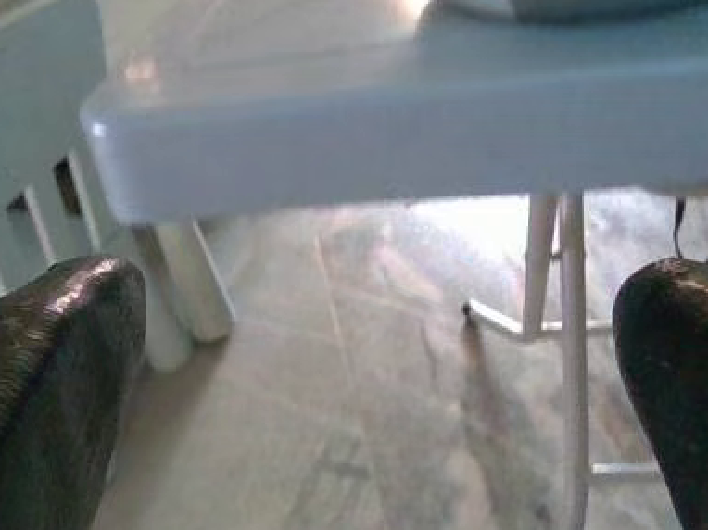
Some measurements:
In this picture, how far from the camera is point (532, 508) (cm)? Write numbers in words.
Ninety-five centimetres

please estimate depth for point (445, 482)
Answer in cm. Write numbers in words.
Ninety-nine centimetres

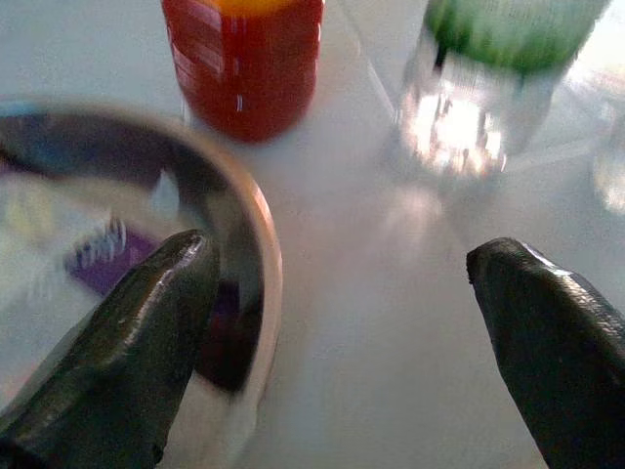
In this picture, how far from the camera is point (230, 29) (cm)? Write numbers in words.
Fifteen centimetres

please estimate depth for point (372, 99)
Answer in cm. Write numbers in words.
Twenty-two centimetres

